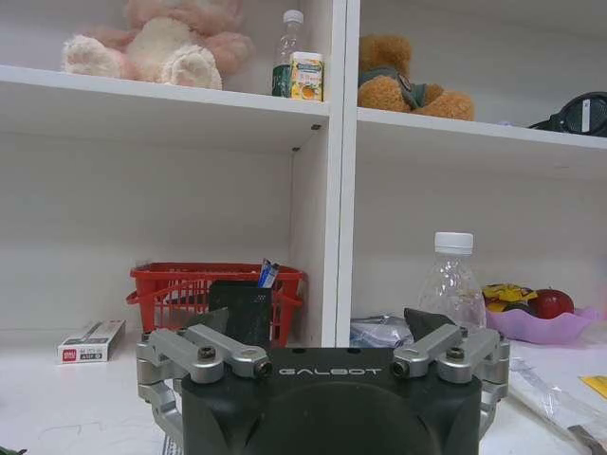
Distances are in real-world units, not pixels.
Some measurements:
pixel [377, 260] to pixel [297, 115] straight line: 14.9 inches
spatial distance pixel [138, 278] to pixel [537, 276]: 32.8 inches
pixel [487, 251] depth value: 31.9 inches
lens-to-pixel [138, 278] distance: 19.2 inches
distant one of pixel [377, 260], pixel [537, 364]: pixel [377, 260]
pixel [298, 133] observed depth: 22.2 inches
